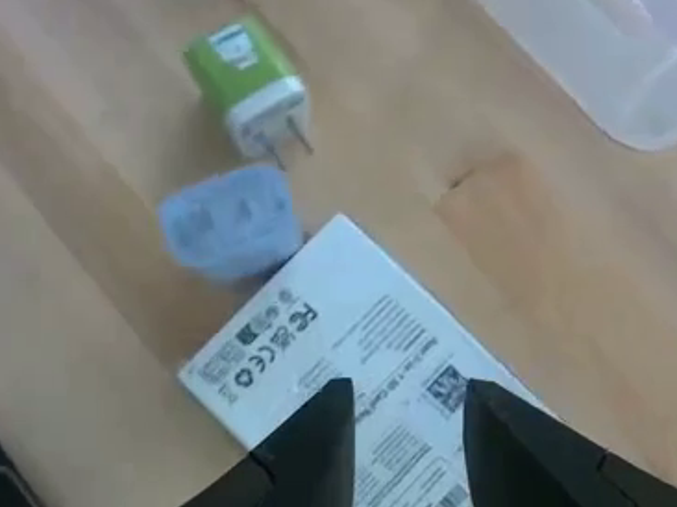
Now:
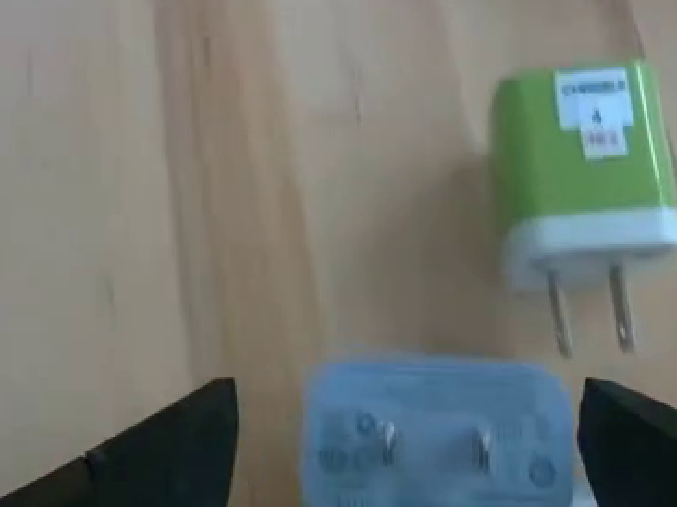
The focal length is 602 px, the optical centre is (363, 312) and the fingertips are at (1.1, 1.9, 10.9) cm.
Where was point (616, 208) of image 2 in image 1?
[263, 86]
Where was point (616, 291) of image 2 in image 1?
[294, 129]
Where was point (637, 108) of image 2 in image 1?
[252, 38]
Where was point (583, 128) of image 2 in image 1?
[234, 57]
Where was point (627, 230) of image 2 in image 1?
[275, 93]
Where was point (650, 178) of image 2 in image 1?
[274, 67]
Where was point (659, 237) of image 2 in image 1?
[290, 90]
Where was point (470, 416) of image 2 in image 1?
[235, 194]
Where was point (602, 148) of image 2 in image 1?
[246, 62]
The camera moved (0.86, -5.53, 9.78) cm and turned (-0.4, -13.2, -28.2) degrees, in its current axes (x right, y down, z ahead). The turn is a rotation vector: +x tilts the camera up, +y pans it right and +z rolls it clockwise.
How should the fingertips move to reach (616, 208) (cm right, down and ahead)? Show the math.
In image 1: (263, 86)
Lens distortion: small
With the camera's turn undone = (263, 86) rotated by (0.4, 13.2, 28.2) degrees = (518, 92)
Parallax in y = 92 − 208 = -116 px
Pixels from centre = 92 − 312 = -220 px
Depth = (focal length × move down − pixels from centre × move ahead) / parallax = (602 × (-5.53) − (-220) × 9.78) / (-116) = (-3329.06 − (-2151.6)) / (-116) = -1177.46 / (-116) = 10.2 cm
Right of the camera = (x − centre x) × depth / focal length = (616 − 363) × 10.2 / 602 = 4.3 cm
Down from the camera = (y − centre y) × depth / focal length = (208 − 312) × 10.2 / 602 = -1.8 cm
From the fingertips = (right, down, depth) − fingertips = (4.3, -1.8, 10.2) − (1.1, 1.9, 10.9) = (3.2, -3.7, -0.7) cm
Would closing now pinch that exact spot? no
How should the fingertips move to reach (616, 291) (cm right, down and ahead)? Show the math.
In image 1: (294, 129)
Lens distortion: small
With the camera's turn undone = (294, 129) rotated by (0.4, 13.2, 28.2) degrees = (526, 144)
Parallax in y = 144 − 291 = -147 px
Pixels from centre = 144 − 312 = -168 px
Depth = (focal length × move down − pixels from centre × move ahead) / parallax = (602 × (-5.53) − (-168) × 9.78) / (-147) = (-3329.06 − (-1643.04)) / (-147) = -1686.02 / (-147) = 11.5 cm
Right of the camera = (x − centre x) × depth / focal length = (616 − 363) × 11.5 / 602 = 4.8 cm
Down from the camera = (y − centre y) × depth / focal length = (291 − 312) × 11.5 / 602 = -0.4 cm
From the fingertips = (right, down, depth) − fingertips = (4.8, -0.4, 11.5) − (1.1, 1.9, 10.9) = (3.7, -2.3, 0.6) cm
Would closing now pinch that exact spot? no
